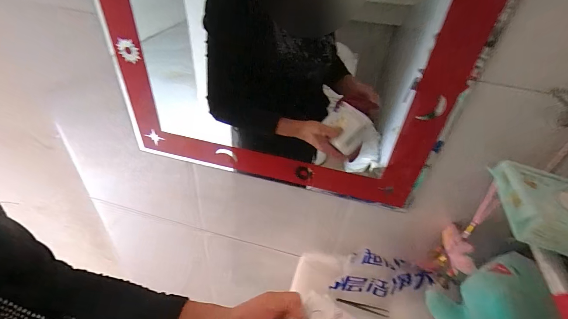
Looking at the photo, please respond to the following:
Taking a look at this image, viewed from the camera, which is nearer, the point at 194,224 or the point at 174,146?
the point at 174,146

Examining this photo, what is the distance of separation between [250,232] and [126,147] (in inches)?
12.00

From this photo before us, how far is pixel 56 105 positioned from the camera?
53.7 cm

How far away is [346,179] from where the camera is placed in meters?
0.47

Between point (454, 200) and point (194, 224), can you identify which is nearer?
point (454, 200)

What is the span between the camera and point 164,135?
50.1 cm

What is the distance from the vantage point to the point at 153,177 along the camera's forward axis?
587 mm

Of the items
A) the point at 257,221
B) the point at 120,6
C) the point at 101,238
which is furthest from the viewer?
the point at 101,238

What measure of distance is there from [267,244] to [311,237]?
10.5 cm

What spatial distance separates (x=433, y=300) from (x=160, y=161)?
511 millimetres

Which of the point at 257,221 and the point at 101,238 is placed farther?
the point at 101,238

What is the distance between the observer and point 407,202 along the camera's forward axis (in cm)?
47.7

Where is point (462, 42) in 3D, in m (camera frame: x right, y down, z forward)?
(0.207, -0.136, 0.337)

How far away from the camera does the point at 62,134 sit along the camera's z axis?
23.25 inches

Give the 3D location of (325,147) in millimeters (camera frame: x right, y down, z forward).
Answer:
(95, -27, 667)

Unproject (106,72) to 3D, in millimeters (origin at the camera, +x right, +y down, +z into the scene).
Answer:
(-273, -135, 446)

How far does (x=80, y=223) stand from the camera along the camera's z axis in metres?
0.83

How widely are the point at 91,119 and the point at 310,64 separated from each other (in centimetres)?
51.1

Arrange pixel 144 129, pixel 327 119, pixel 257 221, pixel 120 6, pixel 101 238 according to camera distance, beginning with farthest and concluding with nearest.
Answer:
pixel 101 238
pixel 327 119
pixel 257 221
pixel 144 129
pixel 120 6

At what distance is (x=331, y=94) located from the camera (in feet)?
2.89

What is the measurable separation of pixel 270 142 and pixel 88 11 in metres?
0.44

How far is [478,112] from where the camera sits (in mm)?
366

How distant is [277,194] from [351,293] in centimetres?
21.5
